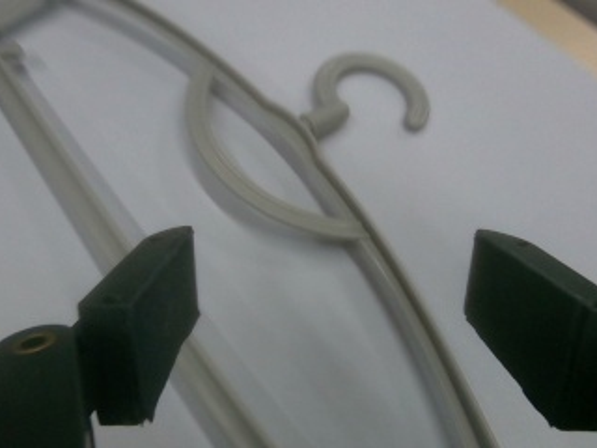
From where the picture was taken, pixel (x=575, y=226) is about 20.3cm away.
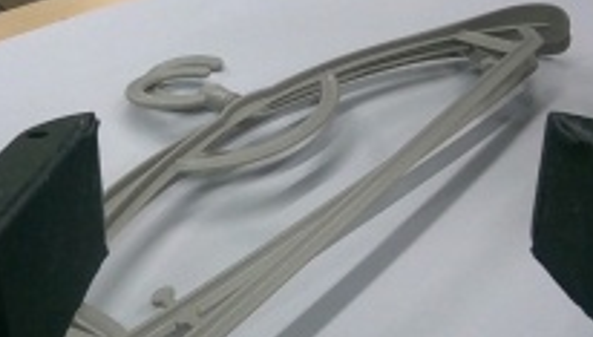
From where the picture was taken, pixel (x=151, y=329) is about 25.2cm away.
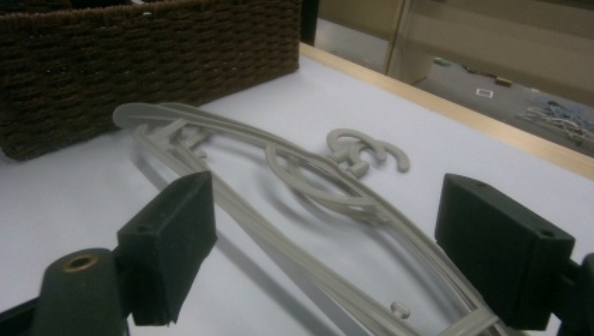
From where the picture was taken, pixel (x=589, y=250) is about 24.5cm away.
